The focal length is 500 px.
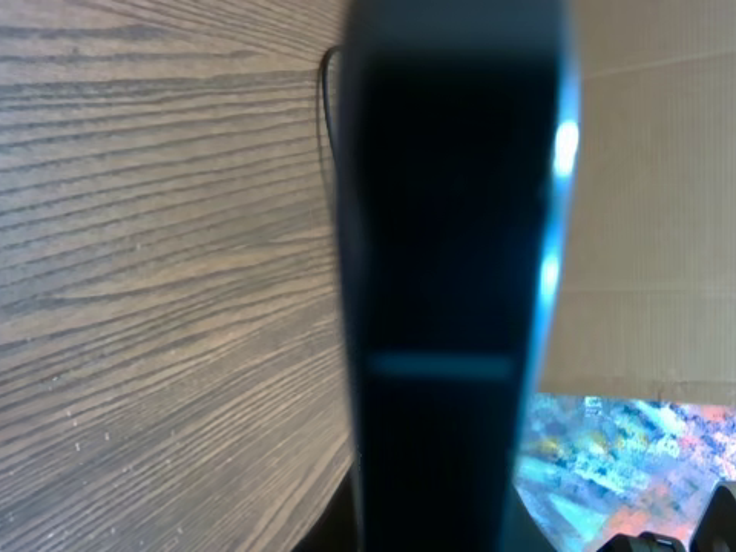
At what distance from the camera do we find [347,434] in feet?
1.32

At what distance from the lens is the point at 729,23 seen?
72.6 cm

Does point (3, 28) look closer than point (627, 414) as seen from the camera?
Yes

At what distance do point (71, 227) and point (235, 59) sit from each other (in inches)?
5.87

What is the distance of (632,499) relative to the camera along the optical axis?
3.184ft

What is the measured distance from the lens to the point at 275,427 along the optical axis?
0.33 m

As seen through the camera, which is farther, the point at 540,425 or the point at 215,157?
the point at 540,425

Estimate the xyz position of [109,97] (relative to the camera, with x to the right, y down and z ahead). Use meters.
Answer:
(-0.119, -0.083, 0.240)

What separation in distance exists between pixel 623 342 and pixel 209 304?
84.4 cm

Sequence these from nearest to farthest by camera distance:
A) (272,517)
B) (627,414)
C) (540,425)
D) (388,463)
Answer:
(388,463)
(272,517)
(627,414)
(540,425)

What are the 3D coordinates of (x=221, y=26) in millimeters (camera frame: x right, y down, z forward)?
(-86, -148, 302)

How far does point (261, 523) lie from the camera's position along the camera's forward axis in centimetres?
31.7

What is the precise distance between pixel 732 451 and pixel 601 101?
0.68 metres

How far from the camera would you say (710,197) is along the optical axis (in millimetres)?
780

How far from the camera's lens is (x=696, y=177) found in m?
0.79

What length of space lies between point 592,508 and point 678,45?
2.974 feet

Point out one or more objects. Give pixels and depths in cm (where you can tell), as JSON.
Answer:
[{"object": "cardboard wall", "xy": [684, 183], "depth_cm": 79.7}, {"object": "phone", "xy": [451, 230]}]

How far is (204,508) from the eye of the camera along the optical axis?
279 mm
